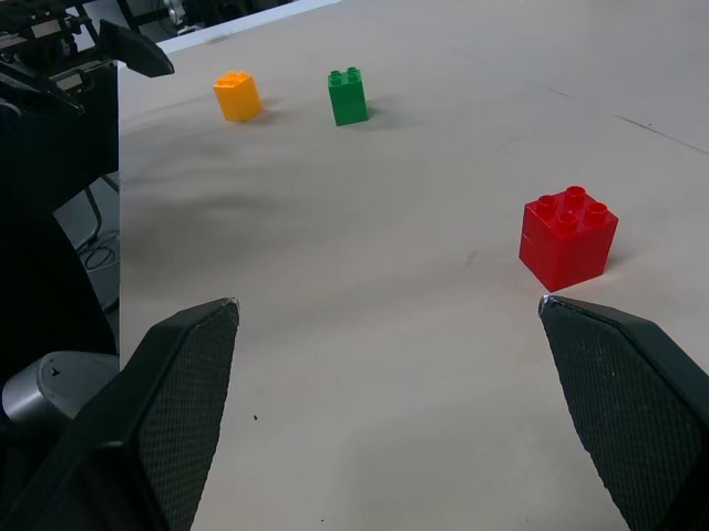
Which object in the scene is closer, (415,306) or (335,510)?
(335,510)

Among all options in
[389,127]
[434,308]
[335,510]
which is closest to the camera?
[335,510]

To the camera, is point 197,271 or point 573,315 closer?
point 573,315

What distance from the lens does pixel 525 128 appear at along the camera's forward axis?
1.045 feet

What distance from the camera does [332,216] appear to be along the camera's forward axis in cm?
28.5

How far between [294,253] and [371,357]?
94 millimetres

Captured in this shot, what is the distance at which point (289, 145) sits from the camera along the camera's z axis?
378mm

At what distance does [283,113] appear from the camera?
43.3 centimetres

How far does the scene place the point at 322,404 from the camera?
18.6cm

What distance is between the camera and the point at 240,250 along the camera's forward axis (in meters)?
0.279

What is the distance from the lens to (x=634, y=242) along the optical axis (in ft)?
0.704

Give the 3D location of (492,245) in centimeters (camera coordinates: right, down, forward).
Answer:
(7.7, -1.1, 23.6)

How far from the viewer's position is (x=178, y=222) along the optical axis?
321 millimetres

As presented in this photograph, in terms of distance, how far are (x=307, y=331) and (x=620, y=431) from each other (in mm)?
159

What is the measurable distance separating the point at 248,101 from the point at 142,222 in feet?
0.578

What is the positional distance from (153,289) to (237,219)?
0.240 ft

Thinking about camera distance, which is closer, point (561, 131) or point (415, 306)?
point (415, 306)

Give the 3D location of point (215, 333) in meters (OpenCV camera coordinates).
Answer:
(-0.025, 0.013, 0.083)

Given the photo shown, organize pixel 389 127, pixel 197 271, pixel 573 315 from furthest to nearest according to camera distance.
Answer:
pixel 389 127
pixel 197 271
pixel 573 315

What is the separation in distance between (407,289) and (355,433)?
8.0 cm

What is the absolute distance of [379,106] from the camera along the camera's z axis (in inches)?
15.75

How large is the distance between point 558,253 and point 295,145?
250 millimetres

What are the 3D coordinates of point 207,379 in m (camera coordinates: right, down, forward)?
(-0.026, 0.021, 0.079)
